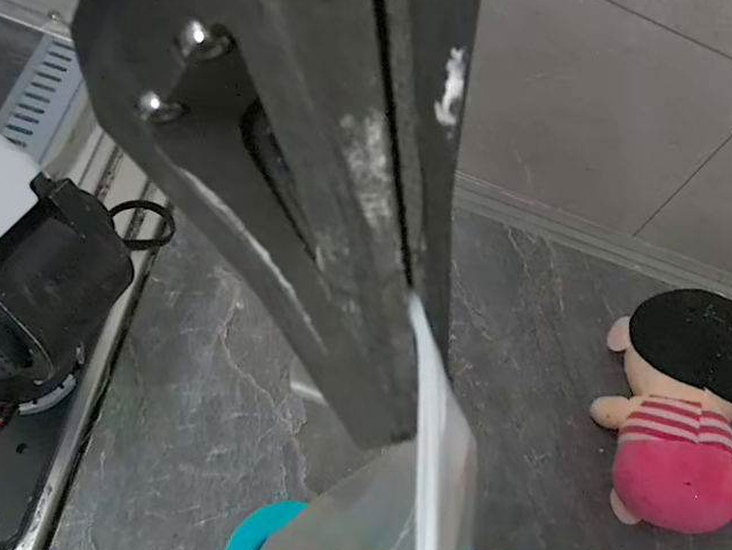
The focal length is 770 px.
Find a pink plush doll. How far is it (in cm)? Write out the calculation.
Location: (698, 349)
Edge pixels: (655, 523), (712, 293)
Apparent size = √((712 - 655)² + (523 - 293)²) = 237 px
Actual size ≈ 17.2 cm
Depth = focal length × actual size / apparent size = 770 × 17.2 / 237 = 55.9 cm
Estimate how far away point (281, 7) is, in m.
0.103
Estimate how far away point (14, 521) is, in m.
0.426
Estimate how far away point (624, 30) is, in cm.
61.8
